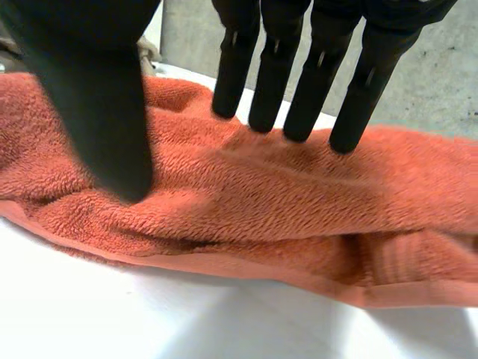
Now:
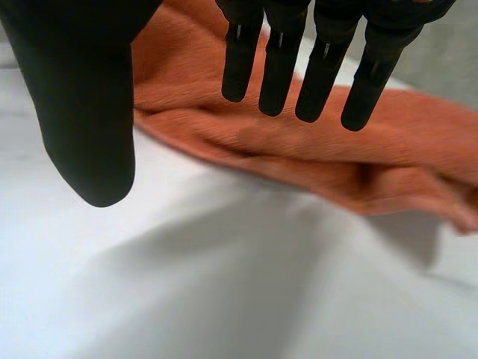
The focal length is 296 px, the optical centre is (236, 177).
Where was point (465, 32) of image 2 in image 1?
[396, 69]
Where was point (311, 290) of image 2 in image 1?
out of view
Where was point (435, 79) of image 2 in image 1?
[379, 114]
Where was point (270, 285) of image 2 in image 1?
out of view
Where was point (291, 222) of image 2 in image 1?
[267, 349]
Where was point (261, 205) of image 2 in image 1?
[217, 327]
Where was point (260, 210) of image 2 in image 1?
[215, 338]
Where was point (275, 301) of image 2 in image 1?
out of view
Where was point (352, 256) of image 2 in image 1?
out of view
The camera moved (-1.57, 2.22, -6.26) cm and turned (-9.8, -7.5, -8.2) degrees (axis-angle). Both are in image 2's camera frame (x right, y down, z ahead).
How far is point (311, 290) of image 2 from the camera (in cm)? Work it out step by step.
Match in image 1: out of view, so can't triangulate
Depth by eye ≈ 15.8 cm
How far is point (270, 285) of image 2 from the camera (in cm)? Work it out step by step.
Match in image 1: out of view, so can't triangulate
Depth by eye ≈ 15.6 cm
